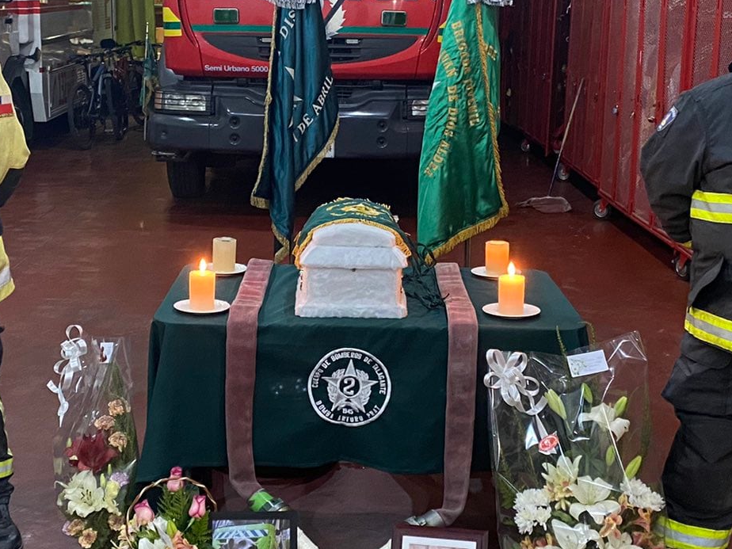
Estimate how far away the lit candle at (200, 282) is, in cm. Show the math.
Endpoints: (202, 259), (202, 311)
Actual size ≈ 15.4 cm
Size in pixels = 311 − 259 = 52 px
Focal length ≈ 1190 px
Distance from the camera = focal length × actual size / size in pixels = 1190 × 15.4 / 52 = 352.4 cm
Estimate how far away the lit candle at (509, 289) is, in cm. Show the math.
Endpoints: (512, 262), (511, 317)
Actual size ≈ 16.3 cm
Size in pixels = √((512 − 511)² + (317 − 262)²) = 55 px
Distance from the camera = focal length × actual size / size in pixels = 1190 × 16.3 / 55 = 352.7 cm
